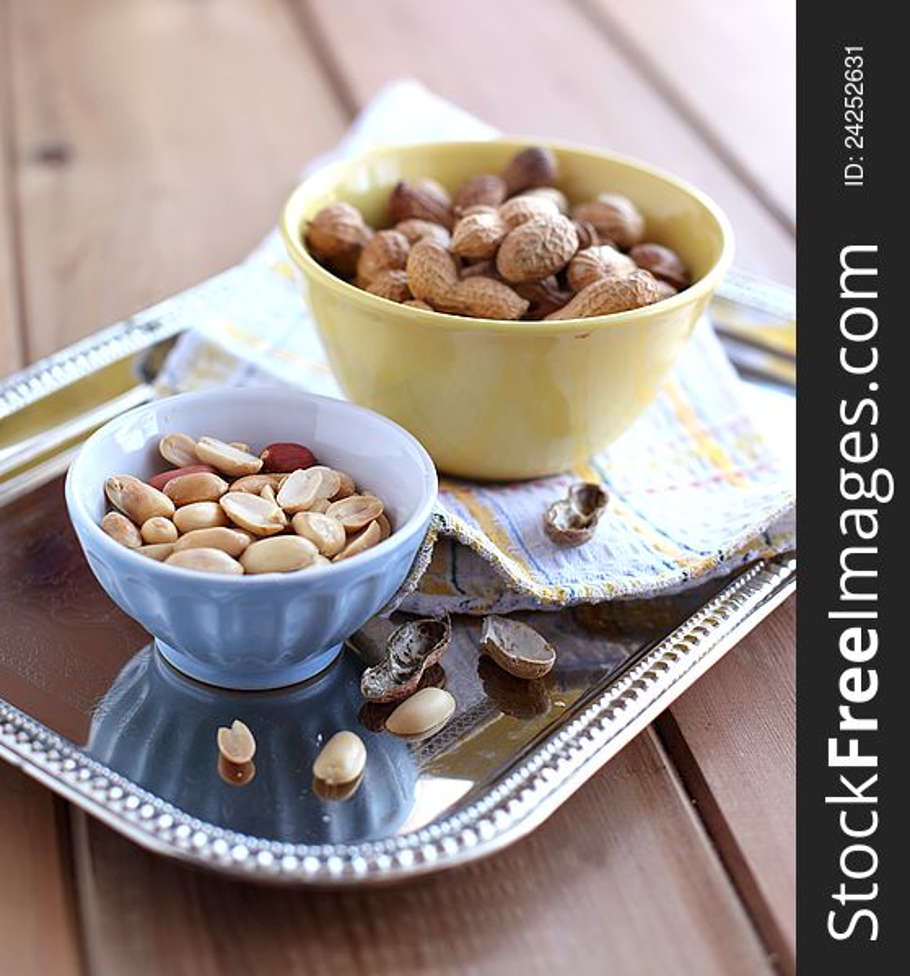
[request] Say the depth of the plaid cloth napkin.
A) 263.7 cm
B) 164.3 cm
C) 102.4 cm
D) 63.8 cm
[reply] D
[request] Guess how far the yellow ceramic bowl @ column 507, row 361 is from the lens.
A) 342.7 cm
B) 194.3 cm
C) 62.4 cm
D) 110.1 cm
[reply] C
[request] Can you tell if point column 235, row 418 is closer to the camera than point column 126, row 794?
A) No
B) Yes
[reply] A
[request] Can you measure the yellow ceramic bowl @ column 507, row 361 to the plaid cloth napkin @ column 495, row 531?
A) 5.1 cm
B) 11.2 cm
[reply] A
[request] The white ceramic bowl @ column 256, row 604 is how far from the camera?
A) 54.8 cm
B) 32.3 cm
[reply] A
[request] Between the white ceramic bowl @ column 256, row 604 and the empty peanut shell @ column 516, row 648, how far is it?
A) 14.9 cm
B) 4.6 cm
C) 8.3 cm
D) 26.7 cm
[reply] C
[request] Say how far point column 691, row 636 is from point column 385, row 823.
A) 3.5 cm
B) 5.1 cm
C) 11.0 cm
D) 7.5 cm
[reply] C
[request] How far into the scene is the empty peanut shell @ column 516, row 648, counting from the camera?
A) 113.5 cm
B) 59.4 cm
[reply] B
